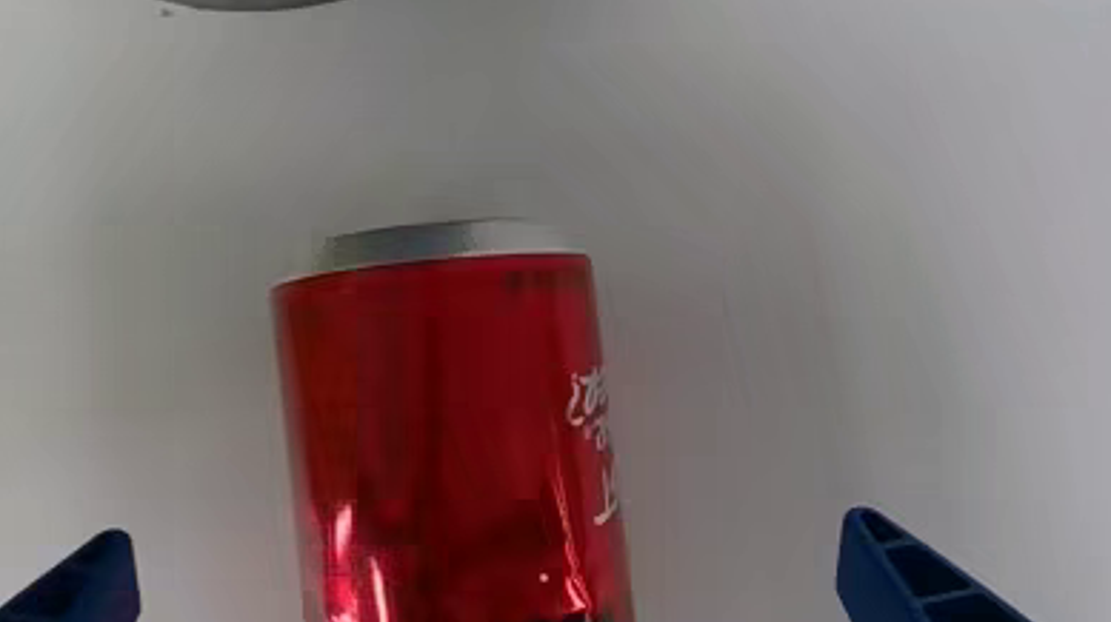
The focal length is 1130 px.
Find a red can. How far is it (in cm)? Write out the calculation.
Pixel: (469, 614)
Endpoints: (308, 621), (629, 592)
Apparent size = sqrt((629 - 308)**2 + (621 - 592)**2) = 322 px
True size ~ 4.8 cm
Distance = focal length * true size / apparent size = 1130 * 4.8 / 322 = 16.8 cm
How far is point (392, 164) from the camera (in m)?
0.217
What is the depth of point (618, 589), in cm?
16.8
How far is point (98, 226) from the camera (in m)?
0.219
